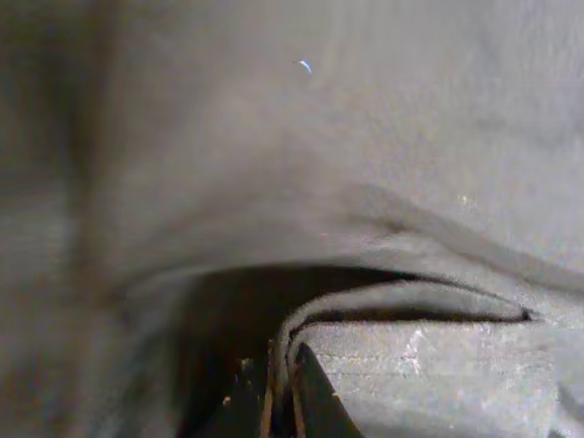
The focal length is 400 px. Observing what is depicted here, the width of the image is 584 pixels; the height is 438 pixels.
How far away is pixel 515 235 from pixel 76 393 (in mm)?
169

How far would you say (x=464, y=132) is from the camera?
5.39 inches

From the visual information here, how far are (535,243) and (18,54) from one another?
18.9 cm

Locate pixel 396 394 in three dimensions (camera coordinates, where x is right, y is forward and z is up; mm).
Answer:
(42, 160, -71)

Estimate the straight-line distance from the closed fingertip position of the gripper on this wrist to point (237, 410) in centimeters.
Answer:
3.5

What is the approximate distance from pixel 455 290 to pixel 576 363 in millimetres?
96

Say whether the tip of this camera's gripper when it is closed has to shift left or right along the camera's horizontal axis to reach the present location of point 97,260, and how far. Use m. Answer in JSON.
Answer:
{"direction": "left", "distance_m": 0.052}

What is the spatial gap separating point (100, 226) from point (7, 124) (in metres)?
0.033

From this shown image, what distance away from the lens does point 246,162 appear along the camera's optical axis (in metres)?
0.117

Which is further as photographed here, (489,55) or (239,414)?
(489,55)

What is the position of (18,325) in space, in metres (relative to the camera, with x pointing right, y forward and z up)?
(-0.077, 0.108, -0.030)

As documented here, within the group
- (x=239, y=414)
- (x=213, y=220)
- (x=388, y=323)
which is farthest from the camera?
(x=388, y=323)

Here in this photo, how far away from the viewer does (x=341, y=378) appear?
0.489ft

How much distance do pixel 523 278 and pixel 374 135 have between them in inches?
3.90

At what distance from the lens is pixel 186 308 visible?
0.125m

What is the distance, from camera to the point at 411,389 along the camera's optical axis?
0.162 m

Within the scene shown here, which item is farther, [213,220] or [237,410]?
[213,220]

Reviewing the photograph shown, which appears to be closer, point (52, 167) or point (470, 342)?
point (52, 167)

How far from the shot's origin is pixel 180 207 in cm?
11.5

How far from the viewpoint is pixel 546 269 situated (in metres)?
0.172

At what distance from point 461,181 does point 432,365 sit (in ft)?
0.249

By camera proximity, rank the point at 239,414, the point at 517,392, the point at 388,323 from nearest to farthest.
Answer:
the point at 239,414
the point at 388,323
the point at 517,392

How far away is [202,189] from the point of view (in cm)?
11.5

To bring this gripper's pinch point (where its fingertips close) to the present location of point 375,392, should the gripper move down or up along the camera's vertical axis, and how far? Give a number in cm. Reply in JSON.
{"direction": "down", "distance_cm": 3.4}

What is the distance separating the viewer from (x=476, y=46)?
128 mm

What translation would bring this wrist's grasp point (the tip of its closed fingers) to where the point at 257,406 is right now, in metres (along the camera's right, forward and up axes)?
(-0.003, -0.031, 0.003)

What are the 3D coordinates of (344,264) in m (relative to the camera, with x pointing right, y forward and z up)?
(0.019, 0.139, -0.016)
